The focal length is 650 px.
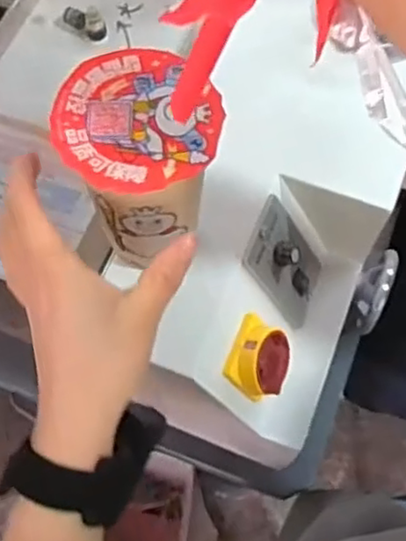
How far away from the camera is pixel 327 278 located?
543 mm

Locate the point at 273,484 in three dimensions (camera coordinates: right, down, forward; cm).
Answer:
(7.7, 23.4, 70.9)

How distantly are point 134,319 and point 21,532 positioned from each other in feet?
0.374

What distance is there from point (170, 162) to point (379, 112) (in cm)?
13.1

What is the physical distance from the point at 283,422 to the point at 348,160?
25.6cm

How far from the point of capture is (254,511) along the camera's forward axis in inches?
51.90

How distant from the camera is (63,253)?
0.323 m

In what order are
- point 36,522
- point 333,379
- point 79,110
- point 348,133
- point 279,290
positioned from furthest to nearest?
point 333,379, point 348,133, point 279,290, point 79,110, point 36,522

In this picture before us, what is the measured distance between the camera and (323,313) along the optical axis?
0.533 m

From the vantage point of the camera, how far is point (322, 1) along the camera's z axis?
21.4 cm

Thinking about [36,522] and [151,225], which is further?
[151,225]

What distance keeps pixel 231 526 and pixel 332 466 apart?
24.5 cm

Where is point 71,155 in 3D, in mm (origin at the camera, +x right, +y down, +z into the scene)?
(-66, -58, 332)

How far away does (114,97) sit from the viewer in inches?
13.71

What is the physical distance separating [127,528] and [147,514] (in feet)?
0.143

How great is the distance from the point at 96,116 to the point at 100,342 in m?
0.118

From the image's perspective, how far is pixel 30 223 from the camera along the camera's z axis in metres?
0.329

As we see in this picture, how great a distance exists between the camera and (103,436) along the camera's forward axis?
1.062ft

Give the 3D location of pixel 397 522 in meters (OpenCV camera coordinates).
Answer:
(0.160, 0.207, 0.532)

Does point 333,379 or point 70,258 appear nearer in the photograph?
point 70,258

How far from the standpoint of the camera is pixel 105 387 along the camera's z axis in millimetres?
321

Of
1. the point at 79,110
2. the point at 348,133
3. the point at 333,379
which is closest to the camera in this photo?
the point at 79,110
